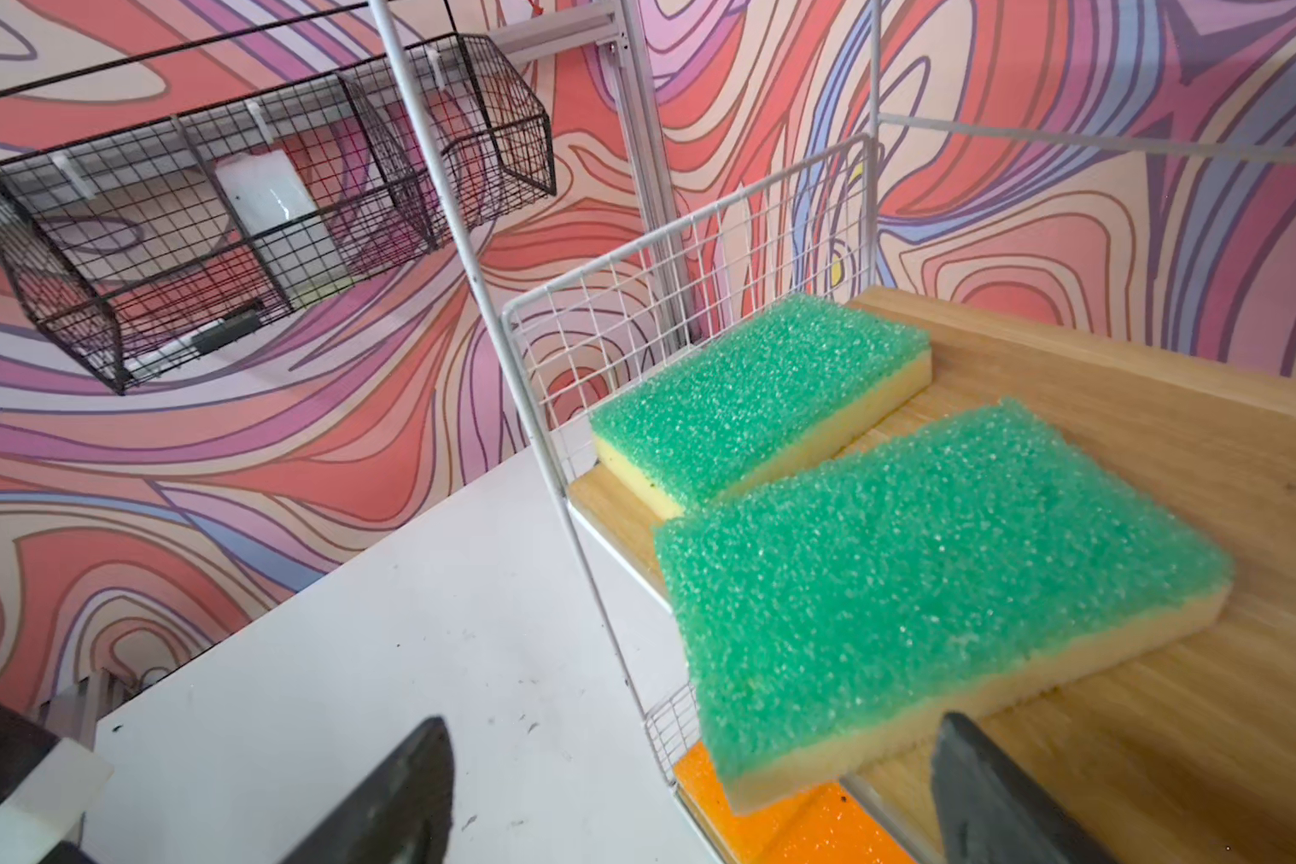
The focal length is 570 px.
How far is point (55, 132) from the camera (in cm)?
42.8
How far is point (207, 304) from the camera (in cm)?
51.4
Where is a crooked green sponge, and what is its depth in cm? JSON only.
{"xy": [916, 584], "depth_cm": 13.2}
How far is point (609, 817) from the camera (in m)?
0.36
